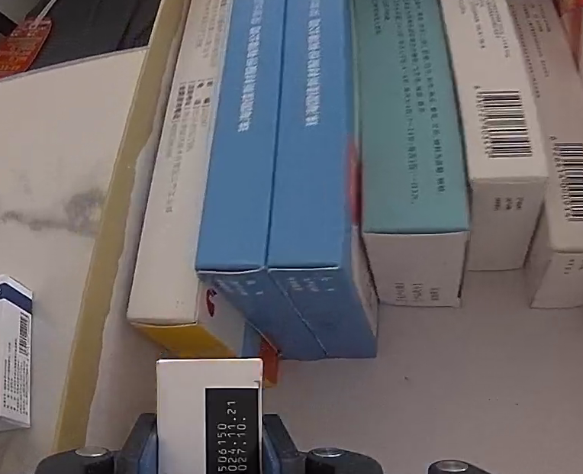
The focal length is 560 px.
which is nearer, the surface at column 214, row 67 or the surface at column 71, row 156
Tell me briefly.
The surface at column 214, row 67.
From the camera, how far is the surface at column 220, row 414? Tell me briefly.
I'd estimate 11.7 centimetres.
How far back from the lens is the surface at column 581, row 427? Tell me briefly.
Its depth is about 21.7 centimetres.
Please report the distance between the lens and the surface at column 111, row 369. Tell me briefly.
17.4 centimetres from the camera.
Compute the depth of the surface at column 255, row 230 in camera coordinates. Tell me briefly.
Somewhere near 17.5 centimetres.
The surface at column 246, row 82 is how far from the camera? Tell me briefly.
The surface at column 246, row 82 sits about 20.3 centimetres away.
